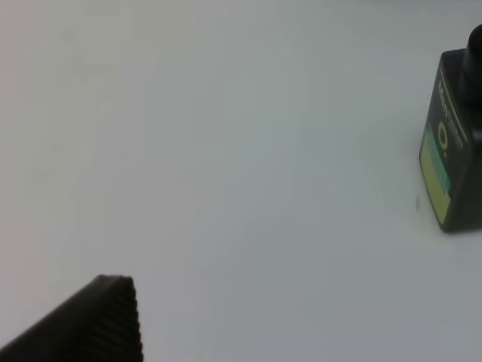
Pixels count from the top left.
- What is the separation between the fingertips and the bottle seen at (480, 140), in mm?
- Approximately 219 mm.
